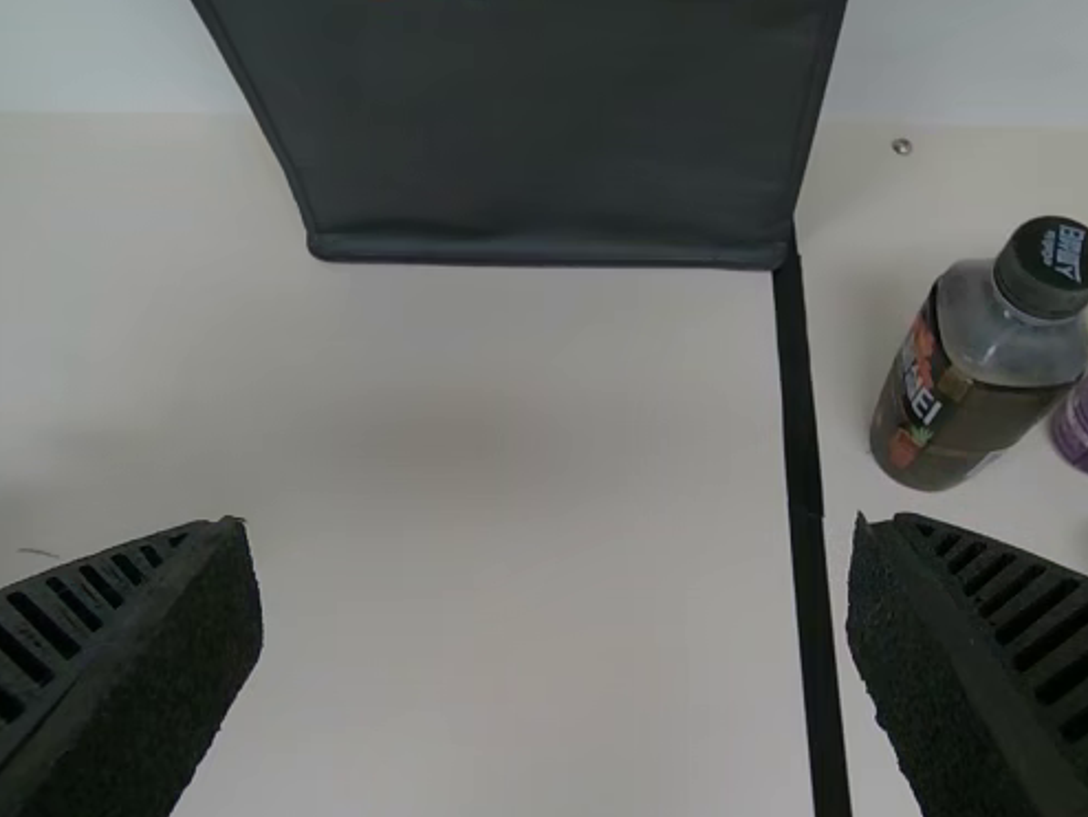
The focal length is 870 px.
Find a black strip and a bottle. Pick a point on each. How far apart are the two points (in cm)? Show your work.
Black strip: pixel (793, 342), depth ≈ 52.4 cm
Bottle: pixel (994, 349), depth ≈ 36.9 cm
Difference across the image ≈ 6.1 cm
Depth difference = 52.4 - 36.9 = 15.5 cm
Total distance = sqrt(difference across the image^2 + depth difference^2) = sqrt(6.1^2 + 15.5^2) = 16.7 cm
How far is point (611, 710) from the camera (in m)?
0.429
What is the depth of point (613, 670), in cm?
43.7
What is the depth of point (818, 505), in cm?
47.8
